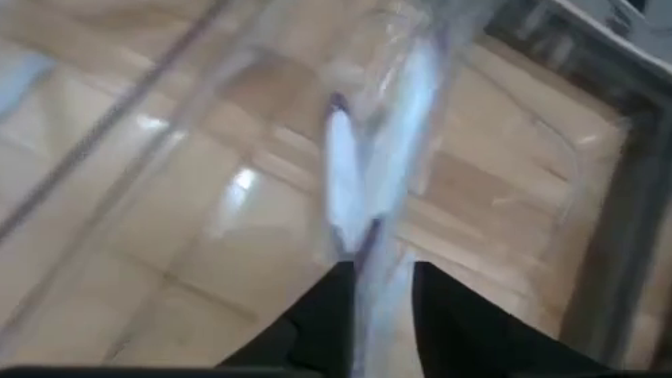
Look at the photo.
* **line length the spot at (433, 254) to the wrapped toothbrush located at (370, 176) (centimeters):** 4.8
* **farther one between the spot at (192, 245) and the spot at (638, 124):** spot at (638, 124)
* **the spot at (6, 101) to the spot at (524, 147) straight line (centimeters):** 23.3
